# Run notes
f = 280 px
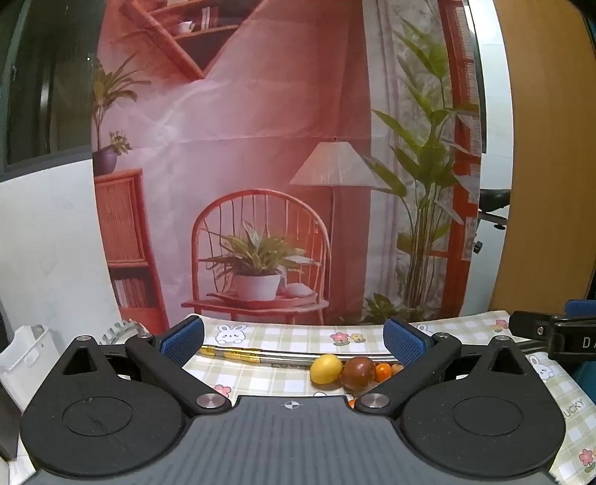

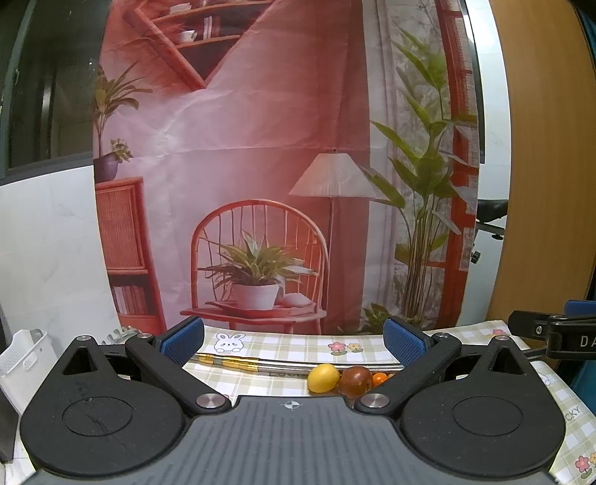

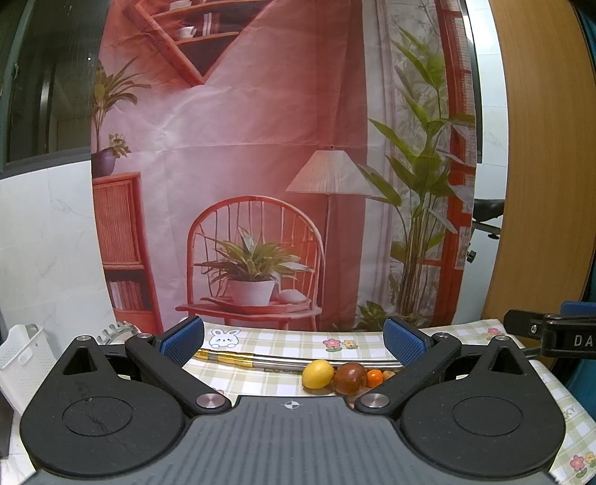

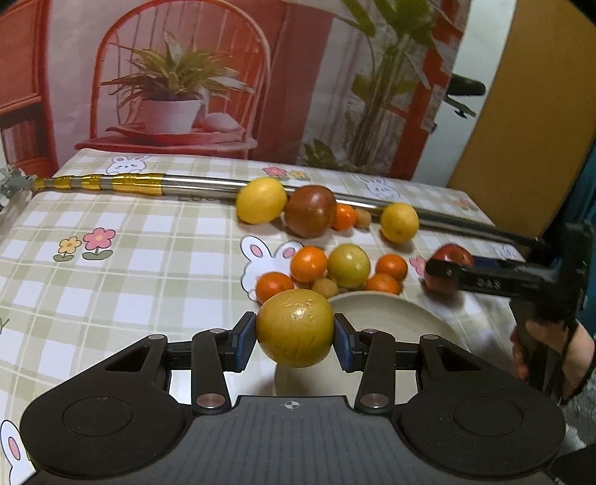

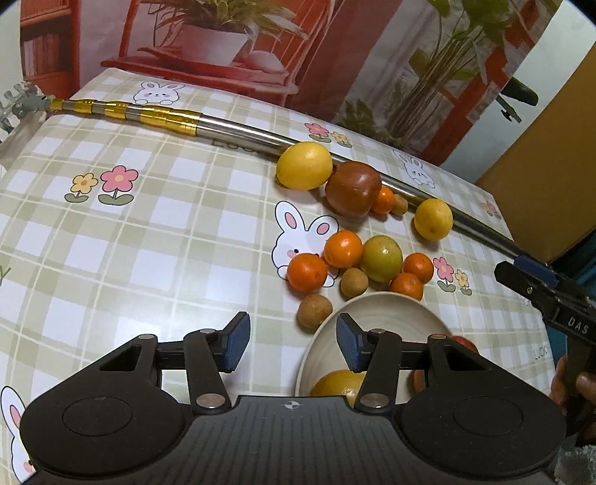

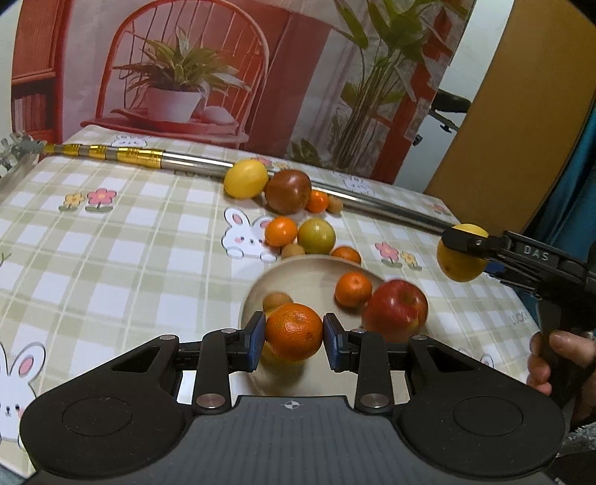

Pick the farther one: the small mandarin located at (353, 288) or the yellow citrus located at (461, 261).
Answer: small mandarin
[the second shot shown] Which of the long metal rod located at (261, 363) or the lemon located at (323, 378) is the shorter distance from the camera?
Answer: lemon
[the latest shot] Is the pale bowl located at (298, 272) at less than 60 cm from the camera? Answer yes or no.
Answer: Yes
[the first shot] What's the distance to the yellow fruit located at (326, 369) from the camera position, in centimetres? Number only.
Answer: 45.8
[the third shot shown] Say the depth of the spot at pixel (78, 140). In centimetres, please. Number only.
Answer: 93.8
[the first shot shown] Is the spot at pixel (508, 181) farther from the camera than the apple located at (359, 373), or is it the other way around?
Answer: spot at pixel (508, 181)
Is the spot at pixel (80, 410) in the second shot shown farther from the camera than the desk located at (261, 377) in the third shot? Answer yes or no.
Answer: No
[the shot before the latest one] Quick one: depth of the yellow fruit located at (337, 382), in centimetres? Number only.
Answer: 17.0
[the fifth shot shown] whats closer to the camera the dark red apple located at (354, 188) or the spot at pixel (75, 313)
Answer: spot at pixel (75, 313)
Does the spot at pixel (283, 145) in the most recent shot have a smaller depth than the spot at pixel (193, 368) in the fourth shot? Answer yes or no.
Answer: No
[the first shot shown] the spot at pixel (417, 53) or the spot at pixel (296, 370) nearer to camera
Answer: spot at pixel (296, 370)
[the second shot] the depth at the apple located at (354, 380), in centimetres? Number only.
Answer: 43.8
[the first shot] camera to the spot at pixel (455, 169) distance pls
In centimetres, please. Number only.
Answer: 70.7
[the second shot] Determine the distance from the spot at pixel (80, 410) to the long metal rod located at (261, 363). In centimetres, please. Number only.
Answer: 51.9
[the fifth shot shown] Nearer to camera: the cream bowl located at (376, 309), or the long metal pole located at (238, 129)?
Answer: cream bowl
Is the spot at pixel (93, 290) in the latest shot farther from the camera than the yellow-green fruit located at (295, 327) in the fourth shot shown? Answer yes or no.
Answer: Yes
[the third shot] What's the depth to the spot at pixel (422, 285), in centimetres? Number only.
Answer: 82.7
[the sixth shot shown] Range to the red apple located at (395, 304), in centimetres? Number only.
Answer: 22.3
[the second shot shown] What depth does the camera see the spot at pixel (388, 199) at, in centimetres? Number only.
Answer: 74.7
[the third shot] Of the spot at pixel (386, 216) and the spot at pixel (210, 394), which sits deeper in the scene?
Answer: spot at pixel (386, 216)
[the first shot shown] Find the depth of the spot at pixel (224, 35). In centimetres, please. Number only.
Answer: 58.7
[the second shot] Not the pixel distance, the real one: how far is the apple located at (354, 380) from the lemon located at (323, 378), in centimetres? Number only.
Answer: 5.7
